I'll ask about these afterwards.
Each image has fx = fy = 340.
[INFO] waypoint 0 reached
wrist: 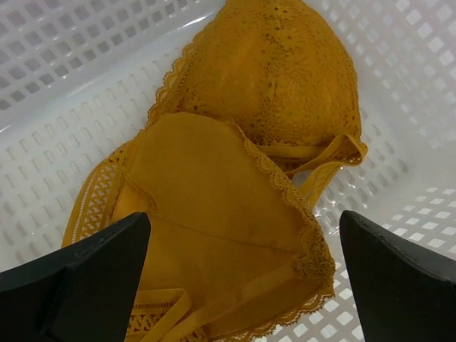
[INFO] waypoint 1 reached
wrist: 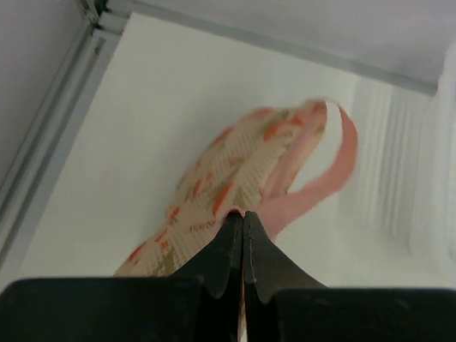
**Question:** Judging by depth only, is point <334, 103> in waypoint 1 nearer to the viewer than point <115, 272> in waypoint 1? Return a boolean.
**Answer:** false

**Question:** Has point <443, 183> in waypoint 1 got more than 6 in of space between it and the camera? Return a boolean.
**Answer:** true

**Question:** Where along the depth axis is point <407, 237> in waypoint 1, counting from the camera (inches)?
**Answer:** approx. 14.9 in

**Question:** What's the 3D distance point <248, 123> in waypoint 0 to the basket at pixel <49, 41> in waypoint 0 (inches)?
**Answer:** approx. 4.7 in

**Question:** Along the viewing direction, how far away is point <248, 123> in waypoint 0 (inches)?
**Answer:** approx. 7.9 in

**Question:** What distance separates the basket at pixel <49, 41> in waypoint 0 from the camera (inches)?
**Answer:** approx. 7.4 in

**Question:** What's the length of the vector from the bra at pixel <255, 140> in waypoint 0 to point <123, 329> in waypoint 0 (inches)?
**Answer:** approx. 4.9 in

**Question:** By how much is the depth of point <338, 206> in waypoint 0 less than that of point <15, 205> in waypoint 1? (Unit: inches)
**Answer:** 5.8 in

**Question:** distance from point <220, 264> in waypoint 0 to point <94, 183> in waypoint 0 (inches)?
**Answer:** approx. 3.6 in

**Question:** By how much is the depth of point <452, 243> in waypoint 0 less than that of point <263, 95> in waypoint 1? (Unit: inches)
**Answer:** 9.5 in

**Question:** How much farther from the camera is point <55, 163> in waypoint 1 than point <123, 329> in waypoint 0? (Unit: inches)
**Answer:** 10.5 in

